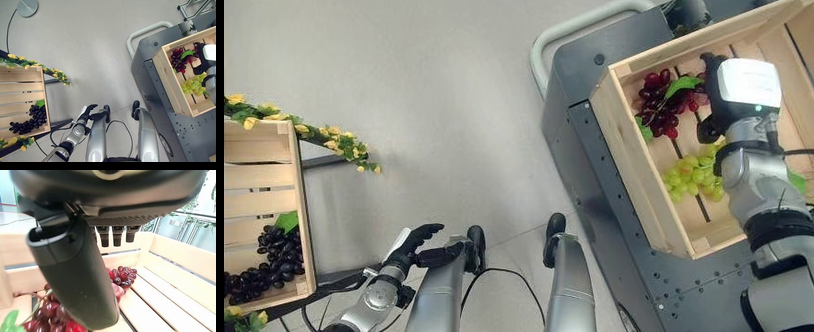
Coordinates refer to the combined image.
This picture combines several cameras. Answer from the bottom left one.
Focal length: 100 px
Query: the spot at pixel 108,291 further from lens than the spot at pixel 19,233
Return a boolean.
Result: False
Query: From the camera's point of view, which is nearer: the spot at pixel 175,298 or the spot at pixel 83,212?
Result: The spot at pixel 83,212.
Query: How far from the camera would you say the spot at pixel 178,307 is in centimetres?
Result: 25.1 cm.
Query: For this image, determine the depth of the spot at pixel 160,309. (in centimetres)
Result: 23.8 cm.
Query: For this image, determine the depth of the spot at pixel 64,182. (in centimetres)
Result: 4.2 cm.
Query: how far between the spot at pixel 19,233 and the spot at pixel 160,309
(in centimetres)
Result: 33.0 cm.
